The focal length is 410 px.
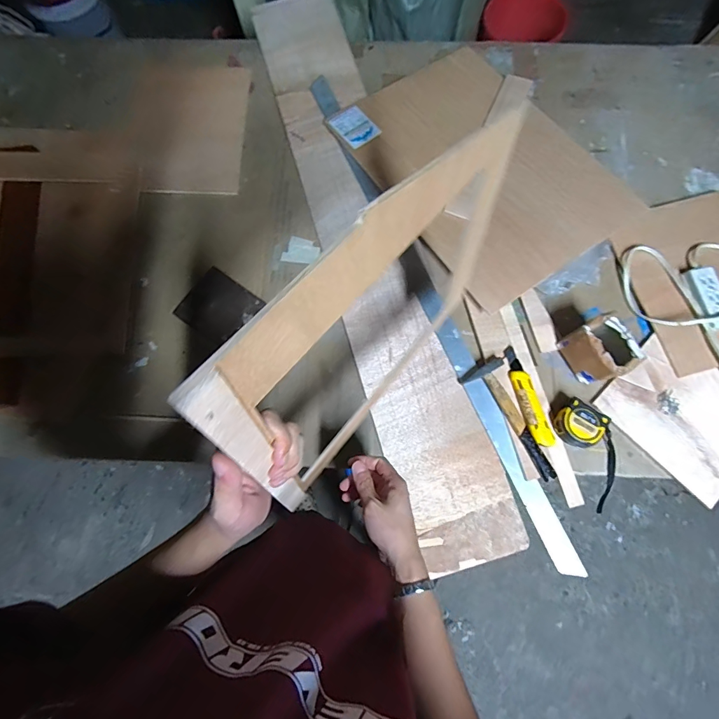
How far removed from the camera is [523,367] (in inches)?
27.55

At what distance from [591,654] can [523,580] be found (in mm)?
285

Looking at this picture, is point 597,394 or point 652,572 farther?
point 652,572

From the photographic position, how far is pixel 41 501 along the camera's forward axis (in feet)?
4.58

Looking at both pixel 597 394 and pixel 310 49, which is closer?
pixel 597 394

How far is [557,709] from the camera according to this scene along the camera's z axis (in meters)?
1.23

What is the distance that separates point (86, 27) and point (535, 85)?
190.7cm

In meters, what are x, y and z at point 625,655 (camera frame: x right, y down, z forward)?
(0.841, 0.934, 1.280)

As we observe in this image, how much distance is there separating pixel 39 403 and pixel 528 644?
148.8cm

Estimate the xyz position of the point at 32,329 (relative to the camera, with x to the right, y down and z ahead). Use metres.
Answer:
(-0.565, -0.052, 0.701)

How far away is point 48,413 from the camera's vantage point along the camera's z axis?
0.70m

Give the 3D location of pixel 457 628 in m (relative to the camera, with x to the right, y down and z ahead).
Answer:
(0.312, 0.853, 1.285)

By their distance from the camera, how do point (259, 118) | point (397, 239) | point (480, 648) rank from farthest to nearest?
point (480, 648), point (259, 118), point (397, 239)

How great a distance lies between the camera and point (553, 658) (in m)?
1.27

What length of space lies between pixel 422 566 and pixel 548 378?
404mm

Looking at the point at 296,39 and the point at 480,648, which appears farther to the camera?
the point at 480,648

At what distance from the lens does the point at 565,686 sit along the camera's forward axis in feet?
4.10

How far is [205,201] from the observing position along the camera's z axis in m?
0.79

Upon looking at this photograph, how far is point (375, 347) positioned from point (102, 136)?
73.9 centimetres

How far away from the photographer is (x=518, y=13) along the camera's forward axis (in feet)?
5.07

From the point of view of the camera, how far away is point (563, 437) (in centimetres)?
65.6

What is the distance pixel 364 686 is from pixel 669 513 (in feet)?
4.84

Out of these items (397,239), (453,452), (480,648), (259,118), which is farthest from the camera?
(480,648)
